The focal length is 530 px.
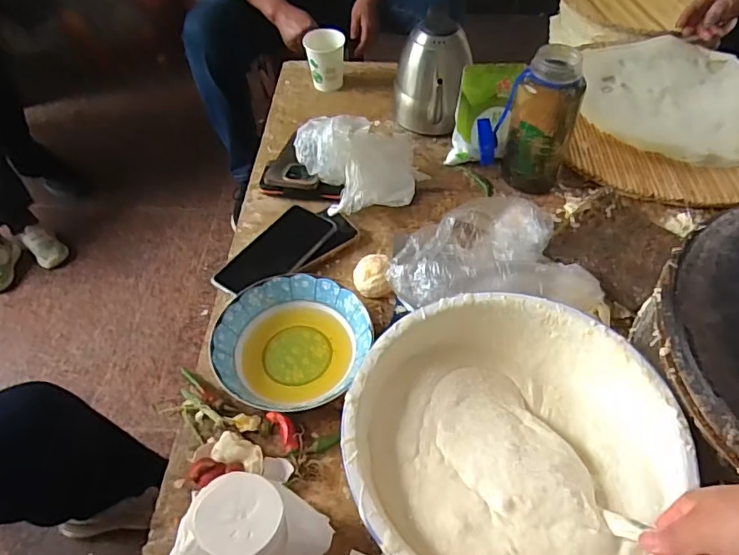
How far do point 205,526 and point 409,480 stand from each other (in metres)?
0.165

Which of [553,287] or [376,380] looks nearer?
[376,380]

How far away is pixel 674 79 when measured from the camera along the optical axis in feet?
2.976

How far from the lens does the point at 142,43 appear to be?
188.2 centimetres

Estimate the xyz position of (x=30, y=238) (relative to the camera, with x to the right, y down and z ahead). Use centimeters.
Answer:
(-82.8, -9.5, 134.8)

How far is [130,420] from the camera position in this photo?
3.534ft

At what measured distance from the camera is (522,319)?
0.545 metres

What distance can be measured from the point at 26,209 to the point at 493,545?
4.591 ft

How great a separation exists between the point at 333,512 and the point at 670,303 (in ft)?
1.236

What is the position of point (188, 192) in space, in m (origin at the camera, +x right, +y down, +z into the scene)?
(-0.505, -0.237, 1.518)

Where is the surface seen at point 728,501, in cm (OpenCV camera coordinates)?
(22.7, 14.1, 32.5)

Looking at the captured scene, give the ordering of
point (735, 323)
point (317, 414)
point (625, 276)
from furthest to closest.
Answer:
point (625, 276)
point (317, 414)
point (735, 323)

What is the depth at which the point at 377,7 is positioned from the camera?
1342 mm

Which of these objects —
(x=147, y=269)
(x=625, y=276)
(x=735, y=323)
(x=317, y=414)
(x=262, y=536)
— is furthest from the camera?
(x=147, y=269)

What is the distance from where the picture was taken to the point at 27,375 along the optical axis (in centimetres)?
113.9

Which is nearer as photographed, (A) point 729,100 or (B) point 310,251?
(B) point 310,251

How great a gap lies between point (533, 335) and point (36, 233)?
1286mm

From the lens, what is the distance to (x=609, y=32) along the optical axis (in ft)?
3.460

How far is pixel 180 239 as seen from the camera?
138.3 cm

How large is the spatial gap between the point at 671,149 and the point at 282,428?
0.698 m

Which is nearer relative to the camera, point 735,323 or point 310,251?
point 735,323

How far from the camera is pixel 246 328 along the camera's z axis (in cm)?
62.0

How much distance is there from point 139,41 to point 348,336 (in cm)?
172.4
